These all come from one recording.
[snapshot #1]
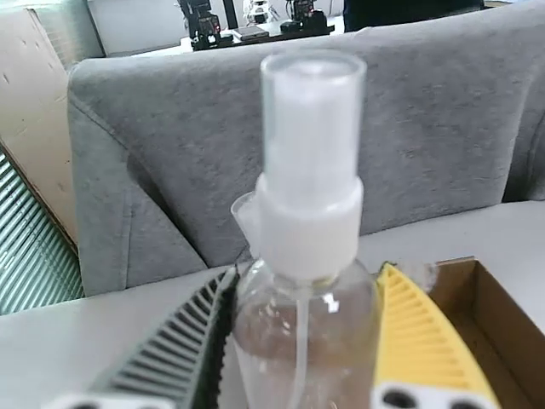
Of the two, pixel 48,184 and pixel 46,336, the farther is pixel 48,184.
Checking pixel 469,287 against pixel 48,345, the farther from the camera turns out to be pixel 48,345.
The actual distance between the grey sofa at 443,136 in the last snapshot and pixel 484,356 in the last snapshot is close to 7.7 inches.
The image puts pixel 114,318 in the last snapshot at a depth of 14.0 inches.
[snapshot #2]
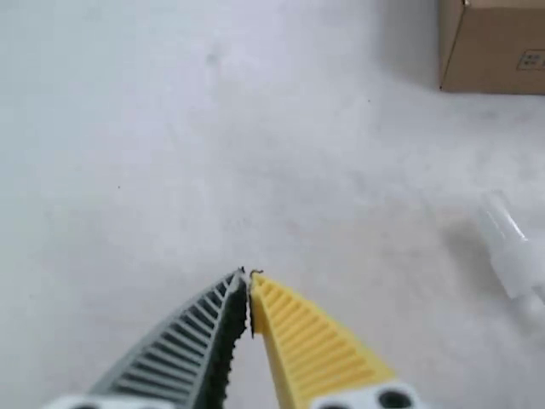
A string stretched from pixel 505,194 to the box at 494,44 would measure 2.9 inches.
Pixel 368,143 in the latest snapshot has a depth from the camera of 8.5 inches.
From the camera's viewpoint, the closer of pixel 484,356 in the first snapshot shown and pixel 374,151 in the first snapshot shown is pixel 484,356 in the first snapshot shown.
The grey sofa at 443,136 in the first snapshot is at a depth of 14.3 inches.
